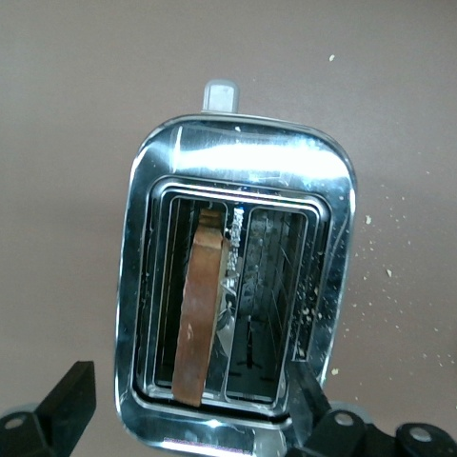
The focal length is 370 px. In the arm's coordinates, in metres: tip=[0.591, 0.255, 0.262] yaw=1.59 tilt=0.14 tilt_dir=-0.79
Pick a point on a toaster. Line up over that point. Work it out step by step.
Toaster: at (236, 287)
Where the gripper would land: (203, 333)
Gap right in the picture ≈ 0.015 m
Gap up in the picture ≈ 0.010 m
Picture right, in the arm's axes = (cos(yaw), sin(yaw)) = (cos(1.59), sin(1.59)) = (-0.019, 1.000)
Picture up, in the arm's axes = (-sin(yaw), cos(yaw)) = (-1.000, -0.019)
Move = gap right × picture right + gap up × picture up = 0.015 × (-0.019, 1.000) + 0.010 × (-1.000, -0.019) = (-0.010, 0.015) m
Goal = tip + move = (0.591, 0.255) + (-0.010, 0.015) = (0.581, 0.270) m
Distance to move = √((-0.010)² + 0.015²) = 0.018 m
Lined up to begin with (within 0.02 m)? 0.018 < 0.02, so yes
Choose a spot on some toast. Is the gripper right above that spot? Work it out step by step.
Toast: at (200, 308)
Where the gripper would land: (203, 333)
Gap right in the picture ≈ -0.002 m
Gap up in the picture ≈ 0.013 m
Picture right, in the arm's axes = (cos(yaw), sin(yaw)) = (cos(1.59), sin(1.59)) = (-0.019, 1.000)
Picture up, in the arm's axes = (-sin(yaw), cos(yaw)) = (-1.000, -0.019)
Move = gap right × picture right + gap up × picture up = -0.002 × (-0.019, 1.000) + 0.013 × (-1.000, -0.019) = (-0.013, -0.002) m
Goal = tip + move = (0.591, 0.255) + (-0.013, -0.002) = (0.578, 0.253) m
Distance to move = √((-0.013)² + (-0.002)²) = 0.013 m
Lined up (within 0.02 m)? 0.013 < 0.02, so yes
